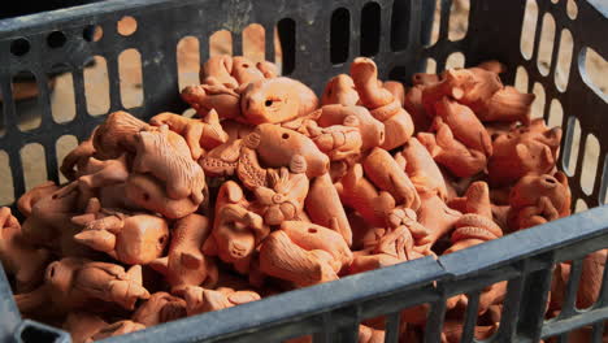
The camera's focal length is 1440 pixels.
distance between the orange clay figurine at (85, 286) and point (151, 107) ... 8.4 inches
lens-to-point (151, 107) distance ... 42.5 inches
point (374, 290) distance to camera ... 30.3 inches
more distant: point (224, 4) or point (383, 254) ... point (224, 4)
the orange clay figurine at (85, 286) depth value ... 35.7 inches
